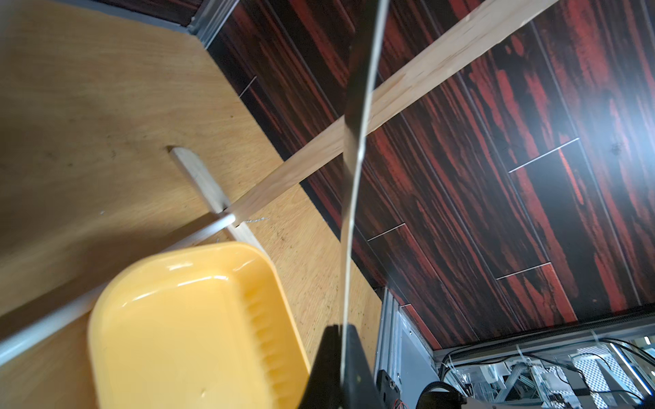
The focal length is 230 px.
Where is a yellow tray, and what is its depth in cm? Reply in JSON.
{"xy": [194, 338], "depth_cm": 23.7}
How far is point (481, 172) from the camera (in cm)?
45.2
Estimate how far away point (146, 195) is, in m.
0.260
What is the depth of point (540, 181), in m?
0.432
